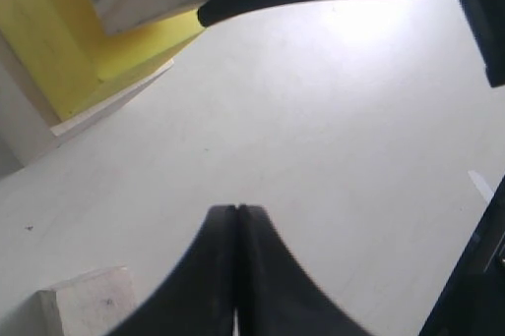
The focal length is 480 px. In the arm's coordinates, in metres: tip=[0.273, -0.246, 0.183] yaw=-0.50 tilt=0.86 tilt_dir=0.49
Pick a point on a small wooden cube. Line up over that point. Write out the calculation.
Small wooden cube: at (84, 307)
Where the gripper would land: (48, 260)
Gap right in the image ~ 0.012 m
Gap up in the image ~ -0.023 m
Image right, in the arm's axes = (cos(yaw), sin(yaw)) = (cos(-0.50), sin(-0.50)) = (0.878, -0.479)
Image up, in the arm's axes = (-sin(yaw), cos(yaw)) = (0.479, 0.878)
Move = gap right * image right + gap up * image up = 0.012 * (0.878, -0.479) + (-0.023) * (0.479, 0.878) = (0.000, -0.026) m
Goal = tip + move = (0.273, -0.246) + (0.000, -0.026) = (0.273, -0.272) m
Distance to move = sqrt(0.000**2 + (-0.026)**2) = 0.026 m
Lined up before moving (within 0.02 m)? 0.026 >= 0.02, so no
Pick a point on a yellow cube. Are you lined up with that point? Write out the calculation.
Yellow cube: at (42, 11)
Where the gripper would land: (48, 260)
Gap right in the image ~ -0.042 m
Gap up in the image ~ 0.088 m
Image right, in the arm's axes = (cos(yaw), sin(yaw)) = (cos(-0.50), sin(-0.50)) = (0.878, -0.479)
Image up, in the arm's axes = (-sin(yaw), cos(yaw)) = (0.479, 0.878)
Move = gap right * image right + gap up * image up = -0.042 * (0.878, -0.479) + 0.088 * (0.479, 0.878) = (0.005, 0.097) m
Goal = tip + move = (0.273, -0.246) + (0.005, 0.097) = (0.278, -0.149) m
Distance to move = sqrt(0.005**2 + 0.097**2) = 0.097 m
Lined up (within 0.02 m)? 0.097 >= 0.02, so no
